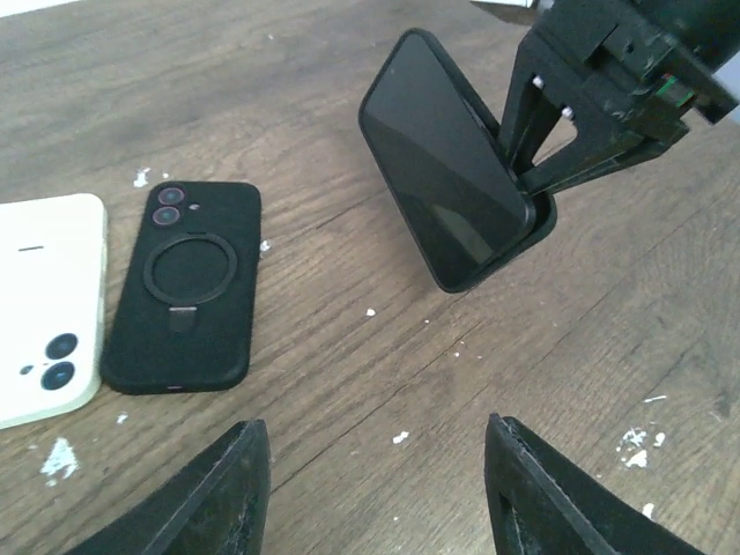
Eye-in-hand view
gripper lateral delta to the bare black phone @ (x=430, y=132) (mm; positive means right): 30
the bare black phone @ (x=430, y=132) ahead of fingertips along the gripper's axis (mm): 192
